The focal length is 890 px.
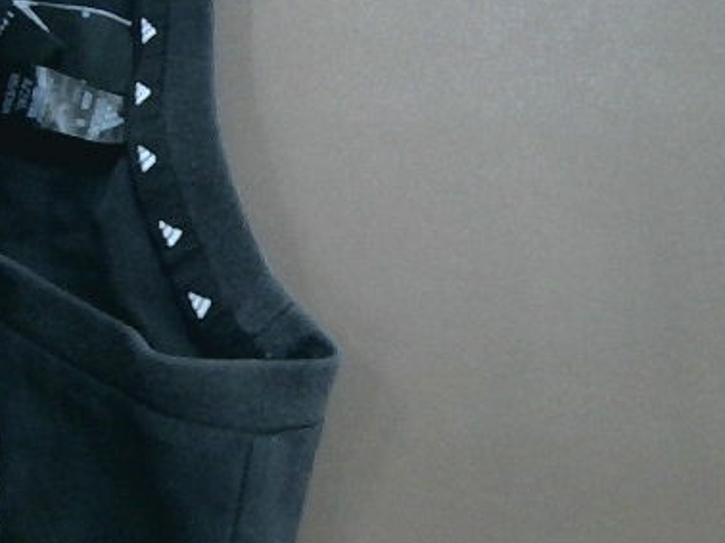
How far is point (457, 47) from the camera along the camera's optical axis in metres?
0.234

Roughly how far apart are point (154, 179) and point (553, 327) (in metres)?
0.104

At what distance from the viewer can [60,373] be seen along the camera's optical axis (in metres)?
0.209

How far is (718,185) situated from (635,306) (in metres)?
0.038

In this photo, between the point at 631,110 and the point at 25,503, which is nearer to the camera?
the point at 25,503

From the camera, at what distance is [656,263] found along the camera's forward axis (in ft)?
0.739

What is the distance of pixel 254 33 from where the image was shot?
0.759 feet

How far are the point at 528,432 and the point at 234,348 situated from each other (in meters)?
0.072

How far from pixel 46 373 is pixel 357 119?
0.100m

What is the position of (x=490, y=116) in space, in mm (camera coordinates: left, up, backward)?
(-33, 40, -230)

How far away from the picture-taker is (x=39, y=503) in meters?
0.203

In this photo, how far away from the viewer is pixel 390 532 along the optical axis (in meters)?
0.209

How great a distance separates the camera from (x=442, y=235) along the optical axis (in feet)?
0.733

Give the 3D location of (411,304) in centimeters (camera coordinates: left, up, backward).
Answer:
(-1.2, -0.8, -22.0)

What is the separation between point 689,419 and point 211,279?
0.118m

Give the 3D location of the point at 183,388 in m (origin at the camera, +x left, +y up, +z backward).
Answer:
(0.041, -0.026, -0.199)

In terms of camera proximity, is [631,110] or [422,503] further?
[631,110]

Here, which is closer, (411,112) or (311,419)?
(311,419)

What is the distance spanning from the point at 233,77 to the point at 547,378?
0.360 ft

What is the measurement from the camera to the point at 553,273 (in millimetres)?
223

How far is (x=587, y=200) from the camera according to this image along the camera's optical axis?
227 mm
